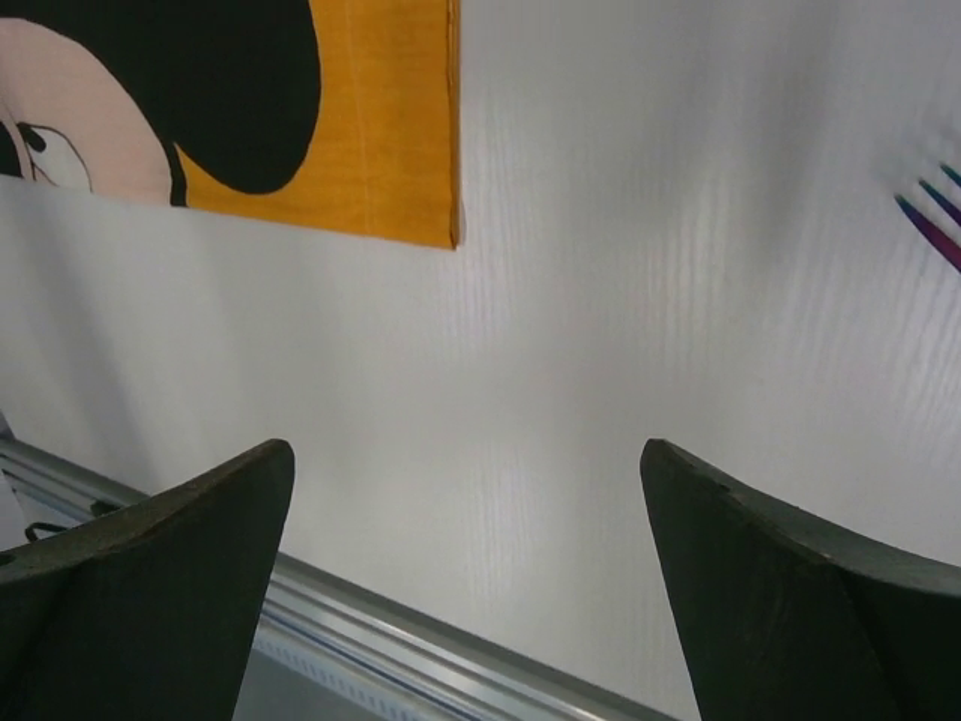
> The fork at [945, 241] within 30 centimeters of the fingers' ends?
Yes
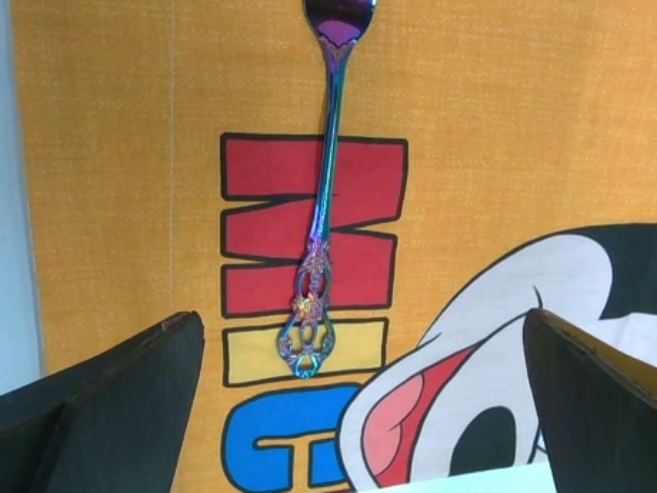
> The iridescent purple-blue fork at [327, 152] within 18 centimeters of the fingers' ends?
Yes
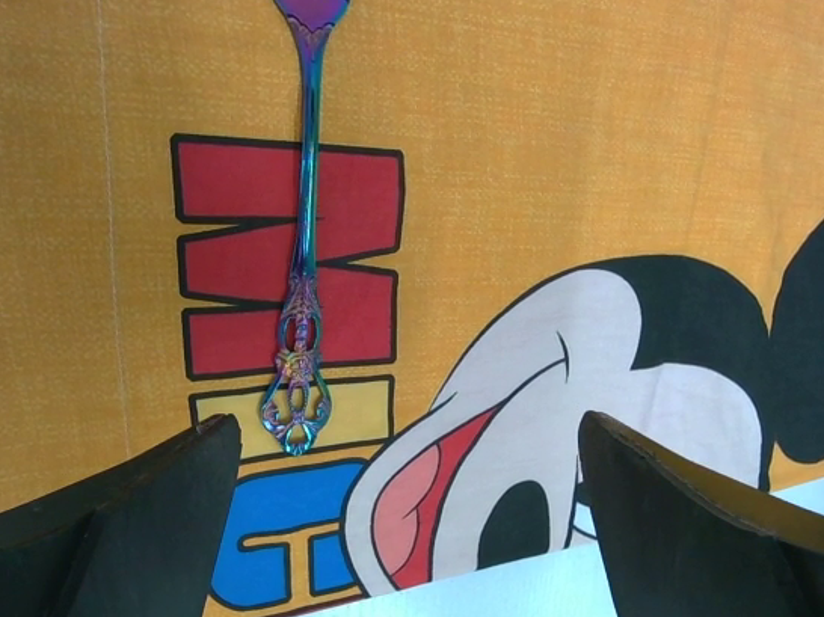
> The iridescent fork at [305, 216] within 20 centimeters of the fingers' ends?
Yes
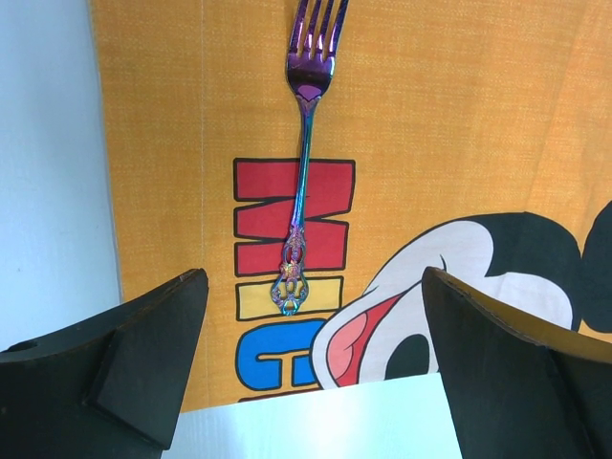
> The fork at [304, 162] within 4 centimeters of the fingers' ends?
No
